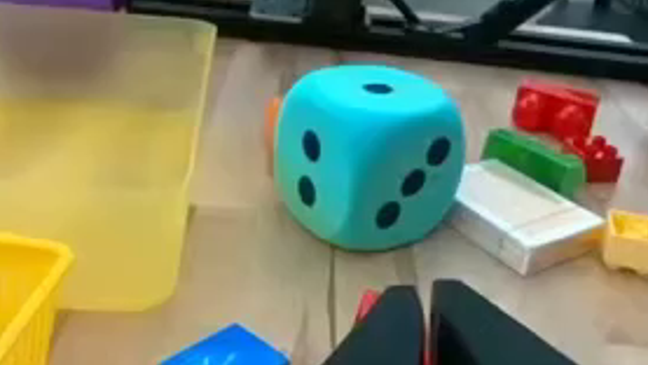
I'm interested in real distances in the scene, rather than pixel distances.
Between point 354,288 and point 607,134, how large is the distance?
33.3 cm

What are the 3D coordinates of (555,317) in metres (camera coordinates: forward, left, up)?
(0.378, -0.117, -0.068)

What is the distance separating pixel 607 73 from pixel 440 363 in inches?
28.82

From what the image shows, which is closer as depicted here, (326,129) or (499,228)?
(326,129)

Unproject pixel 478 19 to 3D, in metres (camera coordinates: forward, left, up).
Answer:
(0.743, -0.153, 0.161)

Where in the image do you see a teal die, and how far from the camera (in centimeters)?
(368, 155), 37.6 centimeters

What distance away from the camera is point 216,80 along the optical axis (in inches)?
24.46

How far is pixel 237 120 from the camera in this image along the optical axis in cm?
55.6

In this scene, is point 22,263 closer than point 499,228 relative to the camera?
Yes

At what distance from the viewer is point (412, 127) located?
0.38 metres

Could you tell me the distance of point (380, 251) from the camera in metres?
0.42

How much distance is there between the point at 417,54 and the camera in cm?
74.3

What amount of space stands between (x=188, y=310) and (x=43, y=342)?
8.3 cm

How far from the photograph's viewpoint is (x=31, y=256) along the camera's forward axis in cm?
28.7

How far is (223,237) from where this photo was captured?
1.358 feet

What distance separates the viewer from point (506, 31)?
2.420 ft

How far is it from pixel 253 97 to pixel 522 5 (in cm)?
29.9

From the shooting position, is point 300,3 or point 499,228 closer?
point 499,228
